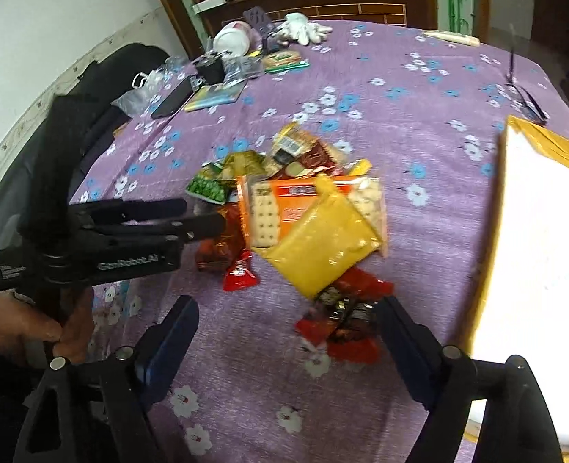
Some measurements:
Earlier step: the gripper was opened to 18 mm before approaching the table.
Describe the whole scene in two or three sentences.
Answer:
A table covered with a purple flowered cloth holds a pile of wrapped snacks in yellow, red, orange and green packaging. A hand holds a black gripper device at the left, and its dark jaws reach in from the bottom of the view. A white surface with a yellow edge is on the right, and assorted small items sit at the far end of the table.
Is the small red candy wrapper at 343,322 more than 8 centimetres from where the picture was taken? Return a boolean.
Answer:
True
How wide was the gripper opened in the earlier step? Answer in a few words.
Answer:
18 mm
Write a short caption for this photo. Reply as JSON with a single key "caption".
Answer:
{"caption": "A hand-held gripper over a flowered tablecloth with a pile of wrapped snacks"}
Let me know whether the orange cracker pack at 284,204 is farther from the camera than 12 centimetres. Return a boolean.
Answer:
True
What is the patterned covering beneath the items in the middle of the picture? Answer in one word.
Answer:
Tablecloth
